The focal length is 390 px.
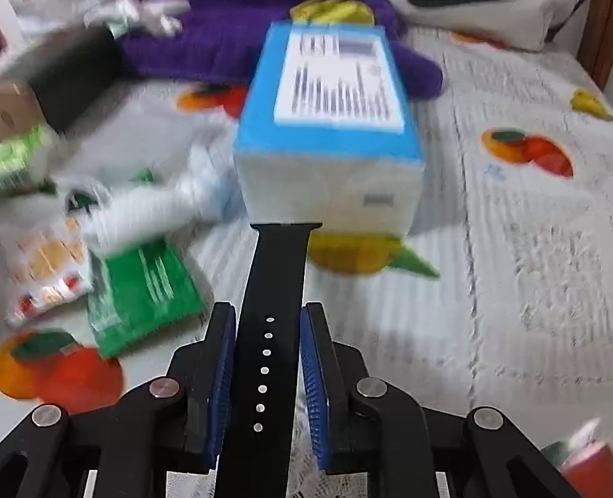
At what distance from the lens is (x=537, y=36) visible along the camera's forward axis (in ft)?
1.25

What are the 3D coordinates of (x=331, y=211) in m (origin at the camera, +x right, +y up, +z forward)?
(0.013, 0.019, 0.194)

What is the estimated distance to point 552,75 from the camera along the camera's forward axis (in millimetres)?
357

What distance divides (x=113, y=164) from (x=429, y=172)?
0.21 meters

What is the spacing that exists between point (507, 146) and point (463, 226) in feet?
0.34

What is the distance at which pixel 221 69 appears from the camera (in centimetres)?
29.1

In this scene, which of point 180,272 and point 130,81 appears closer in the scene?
point 180,272

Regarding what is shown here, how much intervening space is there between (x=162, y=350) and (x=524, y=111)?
34.0 centimetres

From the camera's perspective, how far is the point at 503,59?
14.52 inches

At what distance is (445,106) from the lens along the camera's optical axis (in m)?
0.29

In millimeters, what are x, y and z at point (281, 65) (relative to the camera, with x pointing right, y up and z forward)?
(-13, 107, 208)

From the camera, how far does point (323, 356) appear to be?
94mm

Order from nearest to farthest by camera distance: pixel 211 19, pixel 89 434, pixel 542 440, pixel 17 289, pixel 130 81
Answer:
1. pixel 89 434
2. pixel 542 440
3. pixel 17 289
4. pixel 130 81
5. pixel 211 19

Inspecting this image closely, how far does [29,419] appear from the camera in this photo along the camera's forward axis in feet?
0.20

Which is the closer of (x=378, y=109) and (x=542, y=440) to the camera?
(x=542, y=440)

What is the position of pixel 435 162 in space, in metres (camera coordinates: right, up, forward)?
(0.087, 0.056, 0.245)

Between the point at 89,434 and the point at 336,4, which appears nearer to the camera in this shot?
the point at 89,434

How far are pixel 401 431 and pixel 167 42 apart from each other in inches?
13.24

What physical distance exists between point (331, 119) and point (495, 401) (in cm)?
15.1

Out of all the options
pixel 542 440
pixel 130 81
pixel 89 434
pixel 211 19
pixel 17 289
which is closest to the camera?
pixel 89 434

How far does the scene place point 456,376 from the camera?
0.15 m

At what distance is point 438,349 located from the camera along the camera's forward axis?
6.44 inches

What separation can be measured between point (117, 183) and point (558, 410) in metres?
0.28
